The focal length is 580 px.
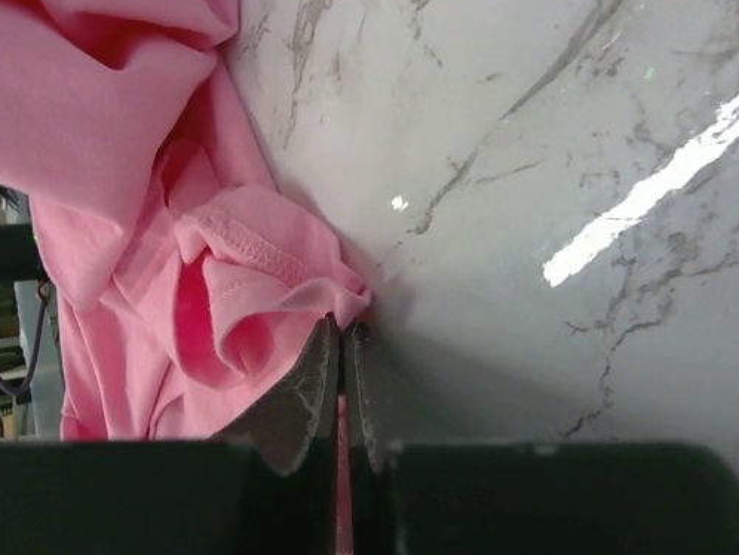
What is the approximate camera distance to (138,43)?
18.4cm

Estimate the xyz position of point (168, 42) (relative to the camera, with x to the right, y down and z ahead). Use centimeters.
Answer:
(-6.7, -7.8, 18.7)

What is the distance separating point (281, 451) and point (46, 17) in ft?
0.558

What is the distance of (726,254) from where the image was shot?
3.17 inches

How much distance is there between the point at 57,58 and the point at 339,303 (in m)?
0.118

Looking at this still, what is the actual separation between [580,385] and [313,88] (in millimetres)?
108

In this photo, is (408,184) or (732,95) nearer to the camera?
(732,95)

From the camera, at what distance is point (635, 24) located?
87 mm

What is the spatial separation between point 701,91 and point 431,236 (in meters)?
0.061

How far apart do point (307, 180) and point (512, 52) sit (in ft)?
0.259

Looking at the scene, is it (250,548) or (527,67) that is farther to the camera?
(527,67)

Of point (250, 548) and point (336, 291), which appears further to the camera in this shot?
point (336, 291)

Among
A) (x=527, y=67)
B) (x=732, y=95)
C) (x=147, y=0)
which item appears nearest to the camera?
(x=732, y=95)

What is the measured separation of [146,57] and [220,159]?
0.041 m

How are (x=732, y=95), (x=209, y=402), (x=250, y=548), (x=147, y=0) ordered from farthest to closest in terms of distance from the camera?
(x=209, y=402) > (x=147, y=0) > (x=732, y=95) > (x=250, y=548)

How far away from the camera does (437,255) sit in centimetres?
12.8

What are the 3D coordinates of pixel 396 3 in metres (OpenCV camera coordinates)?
(0.006, -0.062, 0.130)

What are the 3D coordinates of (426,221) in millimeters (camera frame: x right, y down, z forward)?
(13, -12, 130)

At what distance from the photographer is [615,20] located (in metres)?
0.089

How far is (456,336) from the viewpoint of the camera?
0.126 meters

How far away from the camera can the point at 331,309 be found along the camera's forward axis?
0.492ft

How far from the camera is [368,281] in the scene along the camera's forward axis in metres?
0.150

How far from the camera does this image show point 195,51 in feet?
0.632
